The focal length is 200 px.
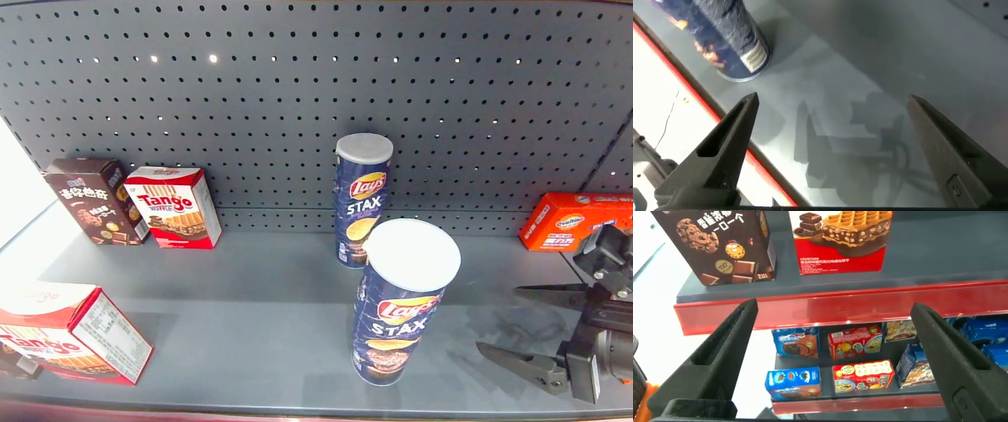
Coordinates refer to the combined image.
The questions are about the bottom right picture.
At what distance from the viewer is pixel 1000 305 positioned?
0.210 meters

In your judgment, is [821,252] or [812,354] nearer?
[821,252]

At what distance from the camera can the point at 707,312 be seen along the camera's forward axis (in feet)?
0.664

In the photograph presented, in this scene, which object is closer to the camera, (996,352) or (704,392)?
(704,392)

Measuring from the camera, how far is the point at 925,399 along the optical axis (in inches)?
19.34

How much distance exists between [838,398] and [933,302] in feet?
1.145

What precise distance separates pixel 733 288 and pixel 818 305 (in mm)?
89

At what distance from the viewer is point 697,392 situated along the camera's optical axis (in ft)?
0.214

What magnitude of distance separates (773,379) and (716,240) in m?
0.337

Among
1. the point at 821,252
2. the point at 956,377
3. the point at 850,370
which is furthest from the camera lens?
the point at 850,370

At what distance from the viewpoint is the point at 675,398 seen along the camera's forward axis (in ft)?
0.202

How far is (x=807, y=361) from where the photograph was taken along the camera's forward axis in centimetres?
53.6

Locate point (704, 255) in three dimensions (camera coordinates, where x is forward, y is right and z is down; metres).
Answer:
(0.177, -0.105, -0.055)

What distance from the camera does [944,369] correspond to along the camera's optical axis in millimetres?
91

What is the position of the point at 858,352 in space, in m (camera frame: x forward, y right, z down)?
(0.529, 0.101, 0.096)

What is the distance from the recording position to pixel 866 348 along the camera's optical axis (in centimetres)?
52.3

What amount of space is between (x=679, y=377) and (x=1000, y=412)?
108 mm
